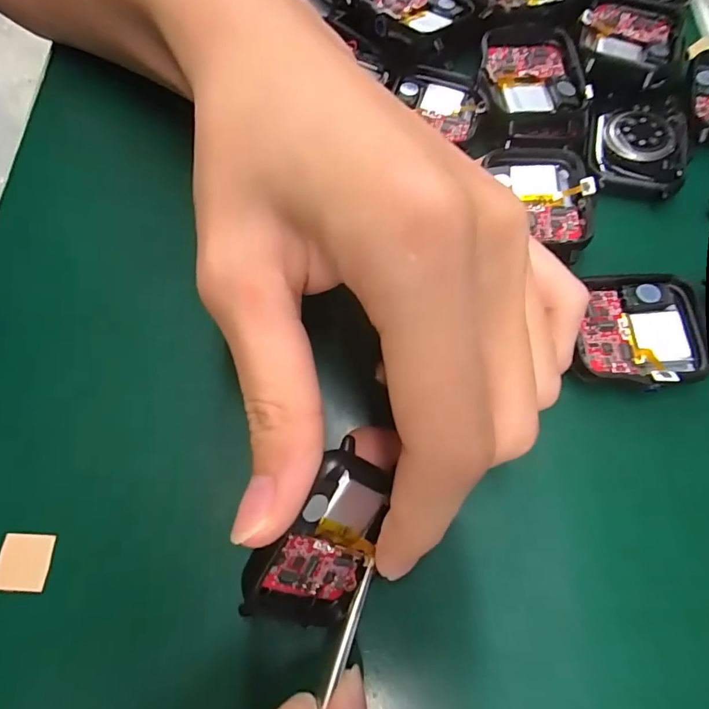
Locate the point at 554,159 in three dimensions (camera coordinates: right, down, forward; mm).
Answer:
(75, -73, 177)

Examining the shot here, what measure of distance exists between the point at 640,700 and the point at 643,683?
0.01m

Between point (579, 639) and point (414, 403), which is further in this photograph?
point (579, 639)

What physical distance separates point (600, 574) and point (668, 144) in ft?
1.43

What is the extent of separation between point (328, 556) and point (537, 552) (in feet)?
1.46

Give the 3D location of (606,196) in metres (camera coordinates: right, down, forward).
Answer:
(0.096, -0.061, 0.182)

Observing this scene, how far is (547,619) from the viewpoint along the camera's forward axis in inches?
18.19

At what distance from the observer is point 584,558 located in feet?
1.57

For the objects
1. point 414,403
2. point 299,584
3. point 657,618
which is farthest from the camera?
point 657,618

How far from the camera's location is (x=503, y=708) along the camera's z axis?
0.42 meters

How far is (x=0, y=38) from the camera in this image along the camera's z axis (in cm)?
122.0

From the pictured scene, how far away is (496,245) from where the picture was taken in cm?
10.3

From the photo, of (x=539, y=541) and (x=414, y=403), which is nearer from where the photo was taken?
(x=414, y=403)

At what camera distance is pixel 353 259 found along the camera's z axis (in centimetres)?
9.5

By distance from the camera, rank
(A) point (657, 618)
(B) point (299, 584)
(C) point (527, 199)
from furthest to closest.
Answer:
(A) point (657, 618) → (C) point (527, 199) → (B) point (299, 584)

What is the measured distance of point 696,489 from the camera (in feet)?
1.50

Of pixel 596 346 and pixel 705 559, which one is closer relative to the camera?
pixel 596 346

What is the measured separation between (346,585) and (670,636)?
460 millimetres

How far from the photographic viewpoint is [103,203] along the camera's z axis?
19.2 cm

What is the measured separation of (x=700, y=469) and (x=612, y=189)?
403 millimetres

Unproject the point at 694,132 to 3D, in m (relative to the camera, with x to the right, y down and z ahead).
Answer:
(0.130, -0.085, 0.183)

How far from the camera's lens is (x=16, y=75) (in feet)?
3.97

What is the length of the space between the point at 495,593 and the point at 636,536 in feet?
0.49
